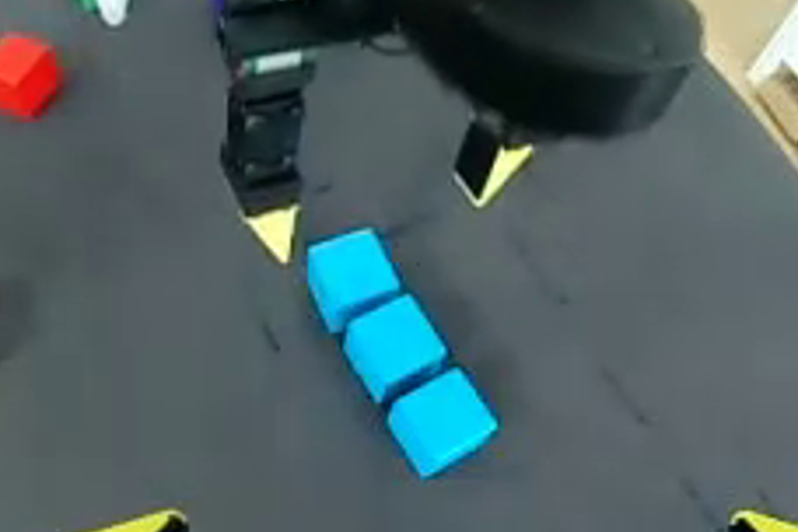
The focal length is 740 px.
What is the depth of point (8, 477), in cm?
25.3
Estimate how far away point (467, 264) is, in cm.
36.1
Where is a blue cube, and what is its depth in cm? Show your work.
Location: (442, 421)
Endpoints: (404, 447), (480, 397)
Span in pixels = √((480 - 404)² + (447 - 397)²) = 91 px
True span ≈ 3.6 cm
Distance = focal length × true span / span in pixels = 740 × 3.6 / 91 = 29.3 cm
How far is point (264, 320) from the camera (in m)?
0.32
